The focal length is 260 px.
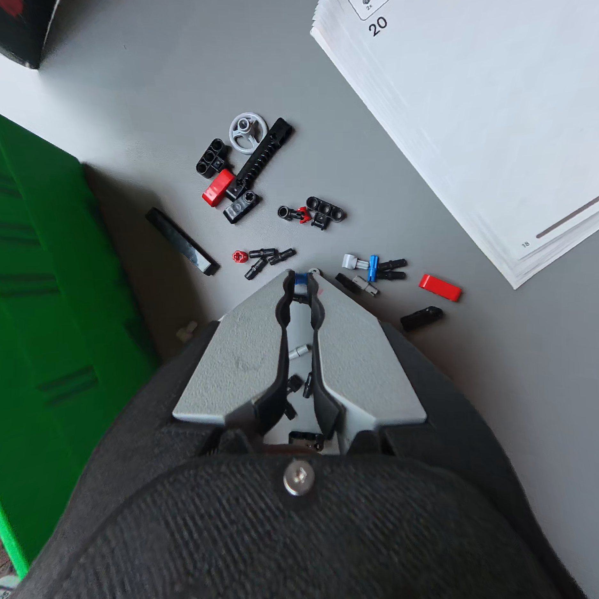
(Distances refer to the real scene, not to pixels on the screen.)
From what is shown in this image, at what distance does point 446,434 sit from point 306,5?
0.717 feet

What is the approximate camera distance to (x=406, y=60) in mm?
143

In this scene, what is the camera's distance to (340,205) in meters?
0.156

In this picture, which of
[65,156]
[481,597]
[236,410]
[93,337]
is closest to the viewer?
[481,597]

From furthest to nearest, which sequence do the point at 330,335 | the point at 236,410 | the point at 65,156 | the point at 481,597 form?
1. the point at 65,156
2. the point at 330,335
3. the point at 236,410
4. the point at 481,597

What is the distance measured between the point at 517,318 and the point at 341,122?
15.7 cm

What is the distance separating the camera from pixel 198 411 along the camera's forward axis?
6.6 cm

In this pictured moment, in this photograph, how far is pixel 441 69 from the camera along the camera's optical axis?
0.141 metres

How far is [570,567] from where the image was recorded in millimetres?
165

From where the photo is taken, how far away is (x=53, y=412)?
0.102 m

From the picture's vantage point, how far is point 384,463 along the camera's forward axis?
0.170 ft

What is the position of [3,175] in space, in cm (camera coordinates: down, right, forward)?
(-5.5, -13.1, 11.6)

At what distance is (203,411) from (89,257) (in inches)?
5.41

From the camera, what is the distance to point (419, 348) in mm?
161

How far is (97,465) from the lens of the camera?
0.056 m

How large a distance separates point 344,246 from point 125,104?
6.47 inches

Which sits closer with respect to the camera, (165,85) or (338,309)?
(338,309)

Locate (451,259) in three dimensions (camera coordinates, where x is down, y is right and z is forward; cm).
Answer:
(-2.4, 9.2, 15.3)

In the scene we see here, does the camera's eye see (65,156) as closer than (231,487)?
No

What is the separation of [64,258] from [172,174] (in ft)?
0.257

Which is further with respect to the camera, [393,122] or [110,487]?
[393,122]

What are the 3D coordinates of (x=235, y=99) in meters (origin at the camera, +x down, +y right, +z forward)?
(-0.121, -0.038, 0.156)

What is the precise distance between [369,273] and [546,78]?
0.137 meters
